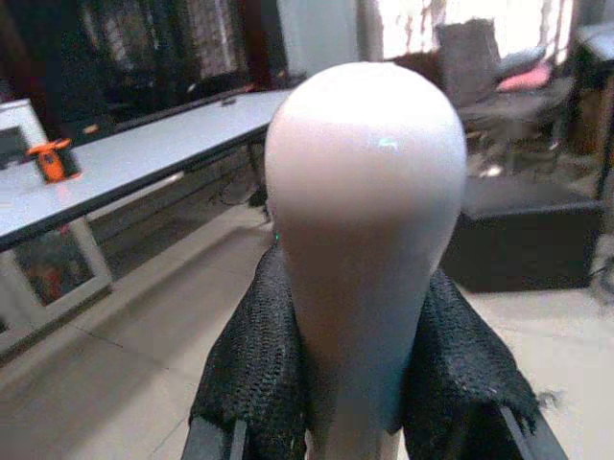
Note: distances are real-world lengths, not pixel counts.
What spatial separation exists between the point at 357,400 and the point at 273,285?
0.92 inches

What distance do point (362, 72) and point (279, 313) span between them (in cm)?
4.0

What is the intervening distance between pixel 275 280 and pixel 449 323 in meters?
0.03

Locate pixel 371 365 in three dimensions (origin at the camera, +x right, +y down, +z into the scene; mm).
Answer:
(9, 20, 60)

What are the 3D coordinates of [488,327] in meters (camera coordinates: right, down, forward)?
(0.030, 0.016, 0.066)

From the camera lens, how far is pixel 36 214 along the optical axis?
0.68 m

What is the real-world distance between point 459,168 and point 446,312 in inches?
0.93

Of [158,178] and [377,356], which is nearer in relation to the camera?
[377,356]

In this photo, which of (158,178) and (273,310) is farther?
(158,178)

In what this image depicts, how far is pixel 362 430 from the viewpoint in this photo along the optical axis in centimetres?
7.0

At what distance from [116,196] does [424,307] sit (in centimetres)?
81.4

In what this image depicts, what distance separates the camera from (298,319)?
0.200 feet

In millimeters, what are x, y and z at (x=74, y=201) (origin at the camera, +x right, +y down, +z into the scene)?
(-428, -54, 710)

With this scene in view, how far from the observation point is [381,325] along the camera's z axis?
5.5cm

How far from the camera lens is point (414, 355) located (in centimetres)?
6.5

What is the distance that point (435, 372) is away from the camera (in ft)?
0.20

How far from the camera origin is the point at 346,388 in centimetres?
6.3

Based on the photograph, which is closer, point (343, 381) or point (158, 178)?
point (343, 381)

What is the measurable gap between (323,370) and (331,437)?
0.02 m

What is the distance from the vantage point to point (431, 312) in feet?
0.21

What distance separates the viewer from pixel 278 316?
0.06 meters
